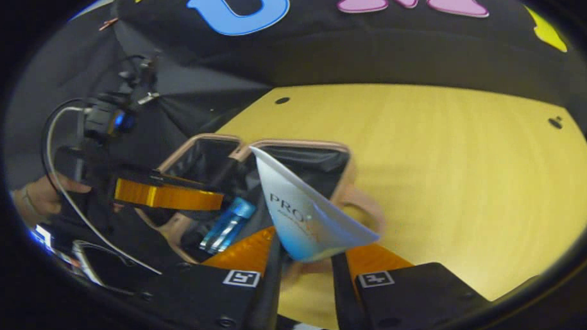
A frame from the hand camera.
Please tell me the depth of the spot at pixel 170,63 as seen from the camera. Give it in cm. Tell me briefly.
The spot at pixel 170,63 sits about 51.1 cm away.
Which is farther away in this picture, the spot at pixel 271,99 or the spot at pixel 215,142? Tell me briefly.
The spot at pixel 271,99, by depth.
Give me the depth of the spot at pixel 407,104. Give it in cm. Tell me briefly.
41.7 cm or so.
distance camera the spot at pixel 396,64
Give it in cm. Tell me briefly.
The camera is 40.3 cm from the spot at pixel 396,64.
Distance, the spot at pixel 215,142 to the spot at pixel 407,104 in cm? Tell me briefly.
Around 52.3 cm.
